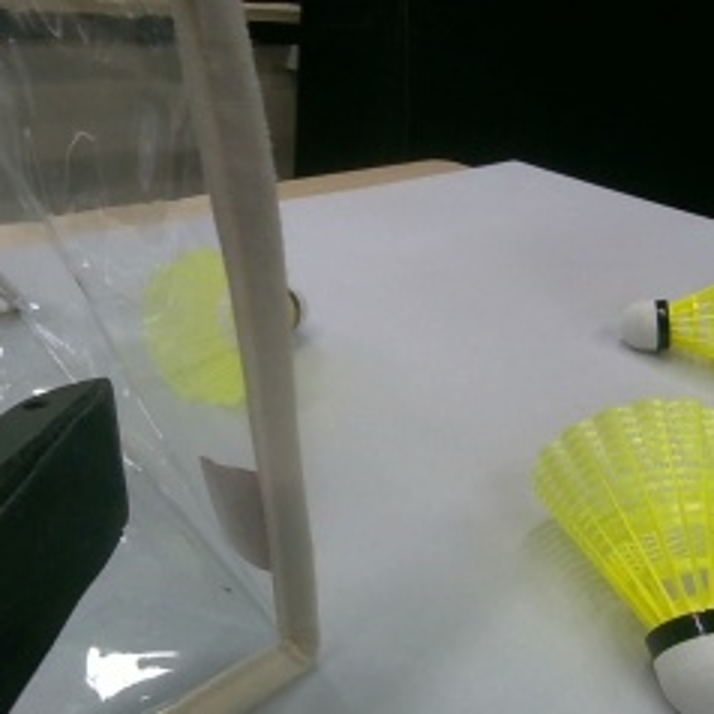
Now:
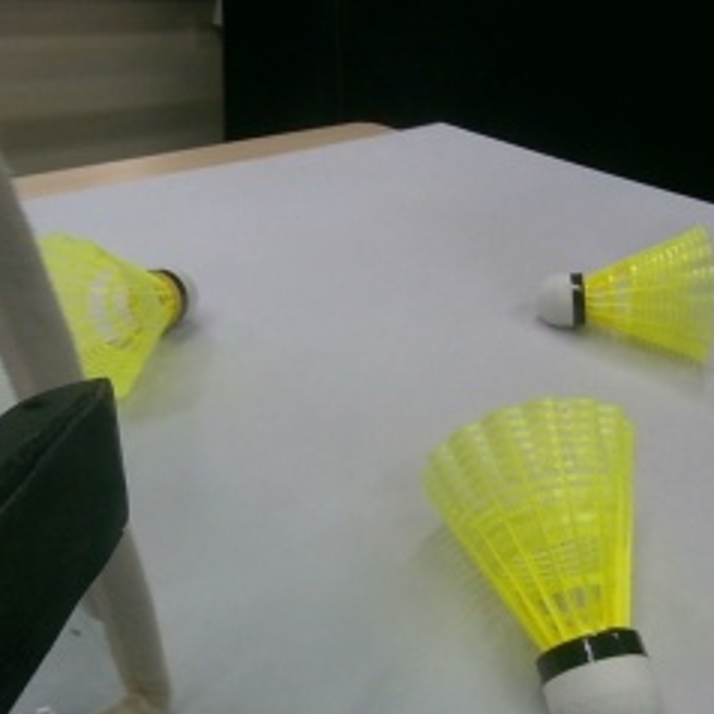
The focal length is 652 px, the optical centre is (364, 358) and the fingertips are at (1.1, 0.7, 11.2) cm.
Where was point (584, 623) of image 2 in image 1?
[694, 602]
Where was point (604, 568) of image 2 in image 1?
[711, 553]
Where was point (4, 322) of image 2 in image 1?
[245, 301]
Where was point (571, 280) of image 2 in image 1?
[656, 306]
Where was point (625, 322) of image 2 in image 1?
[709, 346]
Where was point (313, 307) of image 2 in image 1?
[409, 325]
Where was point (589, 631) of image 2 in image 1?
[698, 608]
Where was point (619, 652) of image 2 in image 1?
out of view
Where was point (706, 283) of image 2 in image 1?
out of view
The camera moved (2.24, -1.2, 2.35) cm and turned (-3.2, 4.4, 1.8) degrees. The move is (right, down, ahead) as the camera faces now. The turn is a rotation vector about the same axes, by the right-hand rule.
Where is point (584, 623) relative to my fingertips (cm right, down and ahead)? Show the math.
Match in image 1: (694, 602)
Lens distortion: small
With the camera's turn undone = (694, 602) rotated by (3.2, -4.4, -1.8) degrees = (635, 545)
Disparity in y = 545 − 623 = -78 px
Pixels from centre = 545 − 358 = 187 px
Depth = (focal length × move down − pixels from centre × move ahead) / disparity = (652 × (-1.2) − 187 × 2.35) / (-78) = (-782.4 − 439.45) / (-78) = -1221.85 / (-78) = 15.7 cm
Right of the camera = (x − centre x) × depth / focal length = (584 − 364) × 15.7 / 652 = 5.3 cm
Down from the camera = (y − centre y) × depth / focal length = (623 − 358) × 15.7 / 652 = 6.4 cm
From the fingertips = (right, down, depth) − fingertips = (5.3, 6.4, 15.7) − (1.1, 0.7, 11.2) = (4.2, 5.7, 4.5) cm
Between the fingers? no
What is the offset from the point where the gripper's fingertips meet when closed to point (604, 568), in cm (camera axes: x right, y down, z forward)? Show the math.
Match in image 1: (711, 553)
Lens distortion: small
With the camera's turn undone = (711, 553) rotated by (3.2, -4.4, -1.8) degrees = (650, 498)
Disparity in y = 498 − 568 = -70 px
Pixels from centre = 498 − 358 = 140 px
Depth = (focal length × move down − pixels from centre × move ahead) / disparity = (652 × (-1.2) − 140 × 2.35) / (-70) = (-782.4 − 329) / (-70) = -1111.4 / (-70) = 15.9 cm
Right of the camera = (x − centre x) × depth / focal length = (604 − 364) × 15.9 / 652 = 5.9 cm
Down from the camera = (y − centre y) × depth / focal length = (568 − 358) × 15.9 / 652 = 5.1 cm
From the fingertips = (right, down, depth) − fingertips = (5.9, 5.1, 15.9) − (1.1, 0.7, 11.2) = (4.8, 4.4, 4.7) cm
Between the fingers? no
